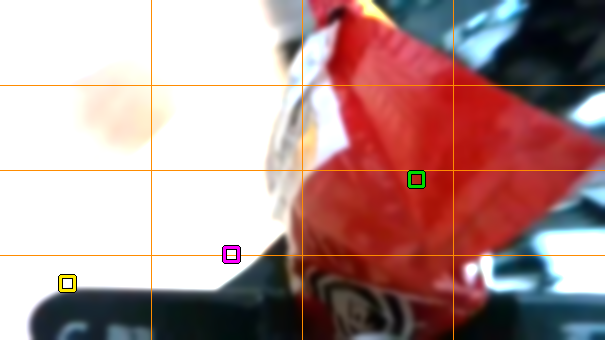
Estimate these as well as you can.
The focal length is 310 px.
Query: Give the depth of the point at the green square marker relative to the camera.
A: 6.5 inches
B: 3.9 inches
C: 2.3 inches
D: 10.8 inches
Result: C
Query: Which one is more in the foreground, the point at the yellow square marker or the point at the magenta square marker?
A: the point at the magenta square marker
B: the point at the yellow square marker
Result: B
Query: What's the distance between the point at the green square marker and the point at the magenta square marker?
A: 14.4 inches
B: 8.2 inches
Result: B
